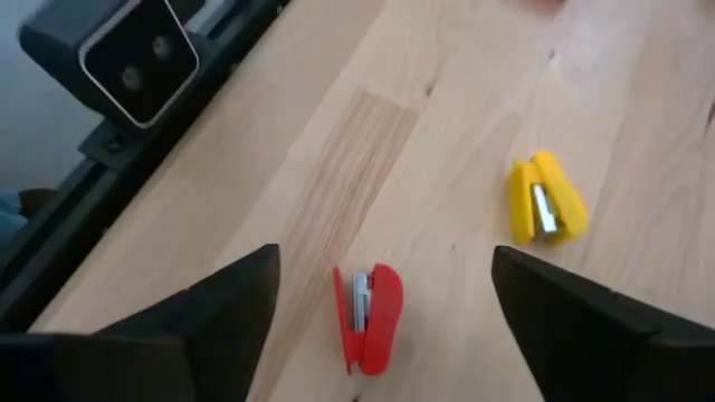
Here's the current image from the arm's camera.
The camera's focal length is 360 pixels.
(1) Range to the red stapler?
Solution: 13 centimetres.
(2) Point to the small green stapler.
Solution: Not in the image.
